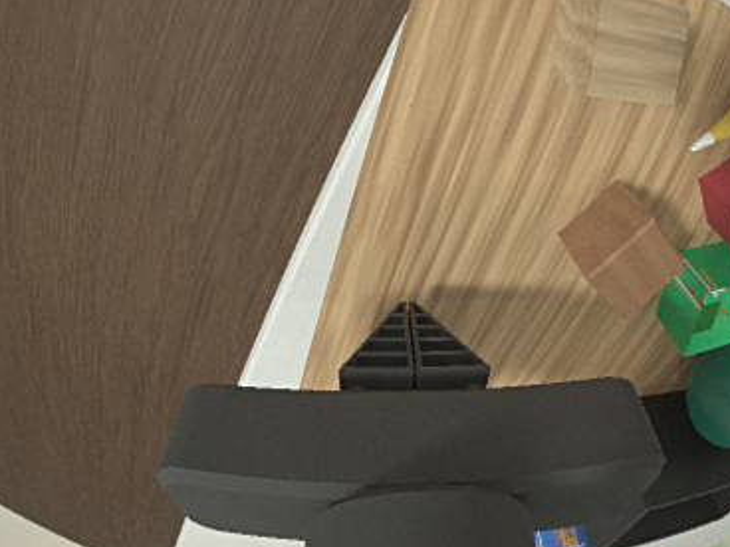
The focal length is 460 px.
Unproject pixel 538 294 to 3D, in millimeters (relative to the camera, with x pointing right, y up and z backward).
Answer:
(76, -10, -191)

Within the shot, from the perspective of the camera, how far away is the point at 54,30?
74.4 centimetres

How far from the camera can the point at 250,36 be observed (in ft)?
2.546

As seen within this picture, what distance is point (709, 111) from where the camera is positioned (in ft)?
0.449

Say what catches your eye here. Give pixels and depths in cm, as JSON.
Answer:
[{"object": "bin", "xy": [683, 480], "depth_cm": 18.8}, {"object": "block", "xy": [621, 250], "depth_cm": 13.8}, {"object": "cube", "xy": [619, 44], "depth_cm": 10.0}]

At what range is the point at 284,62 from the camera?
808 mm

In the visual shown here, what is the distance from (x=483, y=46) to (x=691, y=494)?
243 mm

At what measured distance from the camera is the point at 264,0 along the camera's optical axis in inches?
28.90

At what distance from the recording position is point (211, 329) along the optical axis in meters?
1.239

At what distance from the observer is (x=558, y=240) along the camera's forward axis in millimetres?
174

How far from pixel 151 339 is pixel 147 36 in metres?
0.880

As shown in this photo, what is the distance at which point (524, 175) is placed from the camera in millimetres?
158

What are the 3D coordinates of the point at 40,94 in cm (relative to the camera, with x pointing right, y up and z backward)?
(-78.1, 40.0, -83.1)
